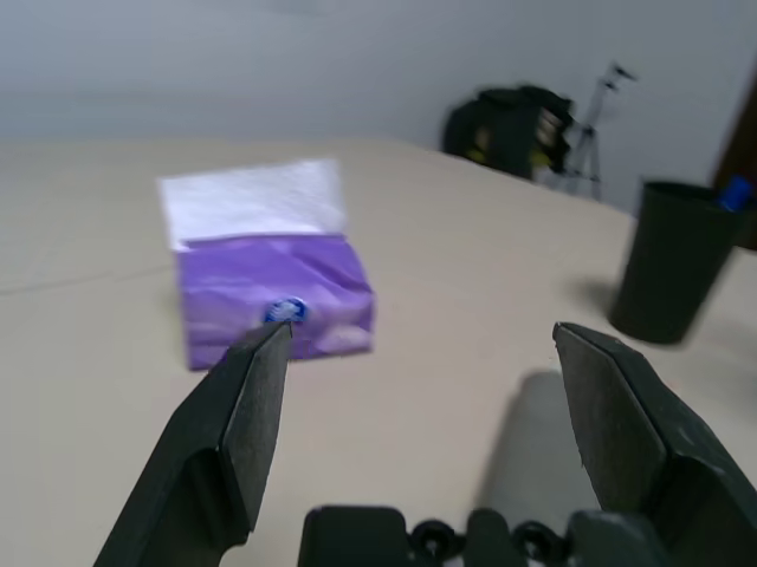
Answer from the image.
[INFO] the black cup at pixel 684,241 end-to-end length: 13.0 cm.
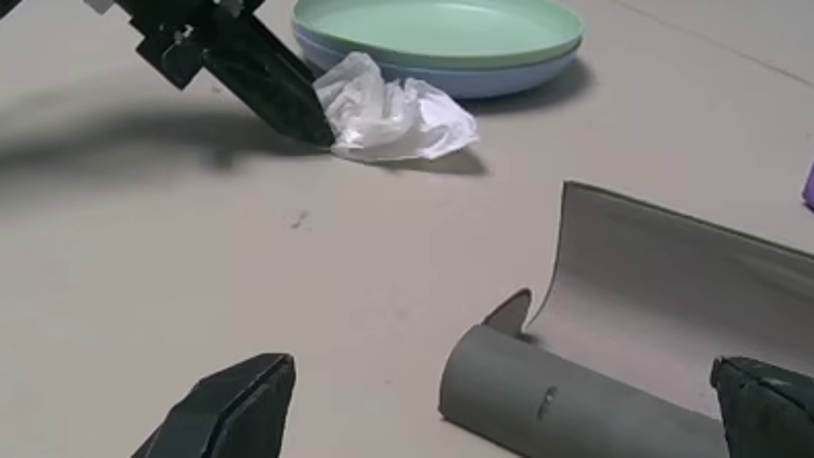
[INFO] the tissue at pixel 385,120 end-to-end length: 7.8 cm.
